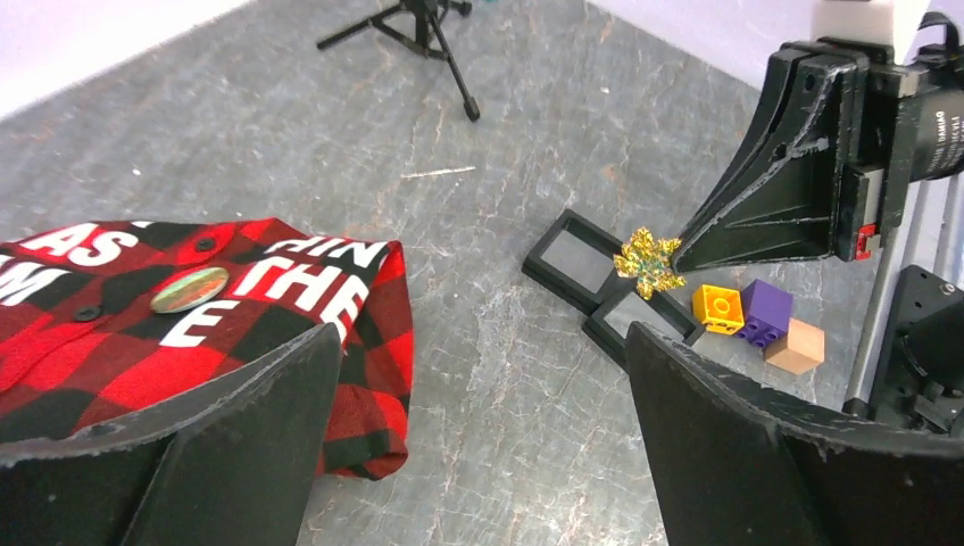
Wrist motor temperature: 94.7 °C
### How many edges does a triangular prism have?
Nine edges

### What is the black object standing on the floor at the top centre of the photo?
The legs of a tripod-like stand

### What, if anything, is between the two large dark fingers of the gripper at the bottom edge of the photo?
Nothing is held between them; only the grey floor shows in the gap.

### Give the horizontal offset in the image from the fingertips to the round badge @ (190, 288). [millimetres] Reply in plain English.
I'd say 172 millimetres to the left.

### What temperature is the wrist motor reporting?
The wrist motor is reporting 94.7 °C.

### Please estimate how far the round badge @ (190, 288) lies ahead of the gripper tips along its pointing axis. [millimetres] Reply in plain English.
95 millimetres or so.

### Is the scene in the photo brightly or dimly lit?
The scene is brightly lit.

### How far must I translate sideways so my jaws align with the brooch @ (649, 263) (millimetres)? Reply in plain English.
Something like 95 millimetres to the right.

